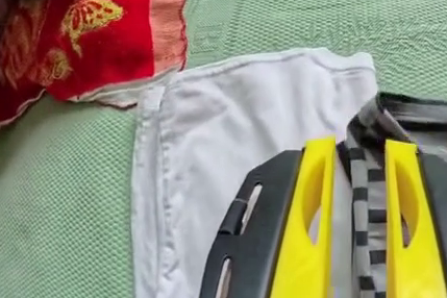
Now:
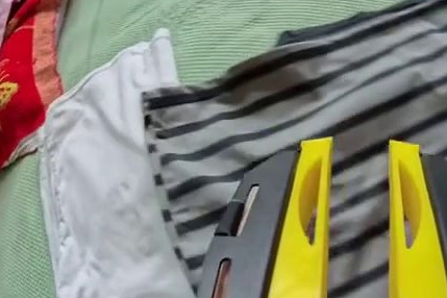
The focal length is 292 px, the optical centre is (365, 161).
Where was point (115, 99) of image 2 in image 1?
[288, 120]
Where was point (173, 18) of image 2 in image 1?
[373, 39]
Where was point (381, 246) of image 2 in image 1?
out of view
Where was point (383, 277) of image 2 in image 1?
out of view
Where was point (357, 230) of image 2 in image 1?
out of view
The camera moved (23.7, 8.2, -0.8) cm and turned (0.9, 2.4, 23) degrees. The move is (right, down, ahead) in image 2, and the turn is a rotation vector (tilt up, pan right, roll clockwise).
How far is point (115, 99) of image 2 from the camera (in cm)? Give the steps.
In image 1: (288, 120)
Lens distortion: too large to triangulate
Depth ≈ 30.3 cm
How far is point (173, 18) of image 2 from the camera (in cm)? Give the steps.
In image 1: (373, 39)
Lens distortion: too large to triangulate
Depth ≈ 36.3 cm
